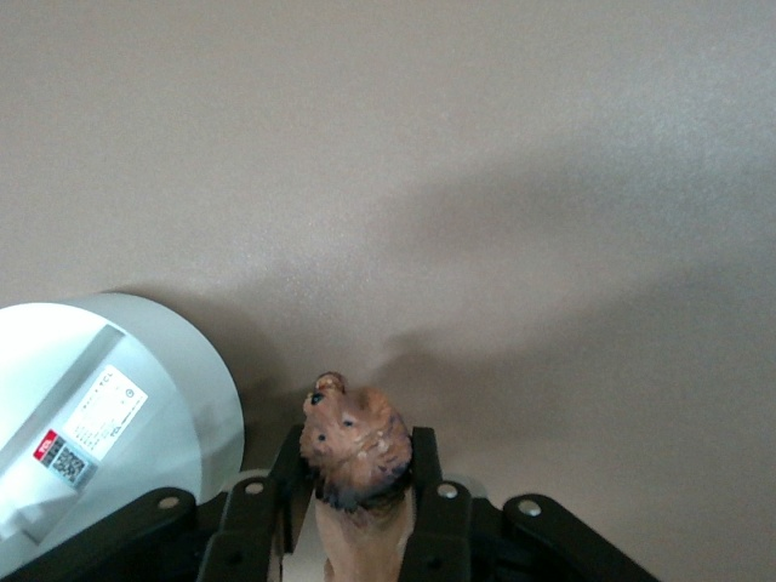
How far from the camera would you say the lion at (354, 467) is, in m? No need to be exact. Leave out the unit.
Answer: 0.13
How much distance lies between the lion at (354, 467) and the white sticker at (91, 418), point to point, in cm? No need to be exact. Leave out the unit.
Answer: 12
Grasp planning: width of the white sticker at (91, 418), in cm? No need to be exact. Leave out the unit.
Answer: 2
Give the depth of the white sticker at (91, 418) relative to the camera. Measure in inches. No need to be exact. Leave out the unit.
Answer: 7
